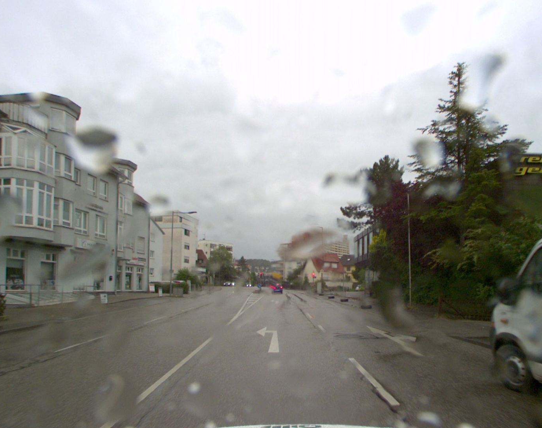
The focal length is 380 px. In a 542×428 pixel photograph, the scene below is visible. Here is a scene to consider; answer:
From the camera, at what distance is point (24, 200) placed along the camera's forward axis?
2119 centimetres

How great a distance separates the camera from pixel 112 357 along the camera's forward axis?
758 cm

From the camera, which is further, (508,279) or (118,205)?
(118,205)

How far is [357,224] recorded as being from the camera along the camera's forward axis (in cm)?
3641

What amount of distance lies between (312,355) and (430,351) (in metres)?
2.56

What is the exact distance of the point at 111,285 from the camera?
30343 mm

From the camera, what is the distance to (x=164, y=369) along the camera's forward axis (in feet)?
21.2

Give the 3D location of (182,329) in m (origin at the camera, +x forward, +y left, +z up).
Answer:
(12.01, 2.86, -3.69)

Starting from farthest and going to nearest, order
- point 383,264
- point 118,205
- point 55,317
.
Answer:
1. point 118,205
2. point 383,264
3. point 55,317

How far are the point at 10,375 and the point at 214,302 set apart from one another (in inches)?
813

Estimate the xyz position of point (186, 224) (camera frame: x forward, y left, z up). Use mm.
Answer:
(79240, 17219, -2381)

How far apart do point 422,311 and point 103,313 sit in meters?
15.4

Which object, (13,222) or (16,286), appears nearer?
(13,222)

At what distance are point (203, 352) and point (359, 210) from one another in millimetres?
28080

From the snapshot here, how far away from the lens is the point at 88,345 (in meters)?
9.26

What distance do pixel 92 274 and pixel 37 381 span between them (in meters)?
24.6

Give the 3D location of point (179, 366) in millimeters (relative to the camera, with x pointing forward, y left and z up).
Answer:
(6585, 1661, -2708)

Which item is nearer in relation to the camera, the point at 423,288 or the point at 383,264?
the point at 423,288

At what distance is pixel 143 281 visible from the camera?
40850mm

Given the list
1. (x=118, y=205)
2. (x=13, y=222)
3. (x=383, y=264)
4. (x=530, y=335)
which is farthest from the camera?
(x=118, y=205)

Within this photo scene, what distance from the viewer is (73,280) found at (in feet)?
87.5

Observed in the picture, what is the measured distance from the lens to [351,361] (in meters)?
6.96

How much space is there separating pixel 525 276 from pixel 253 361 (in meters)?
4.67
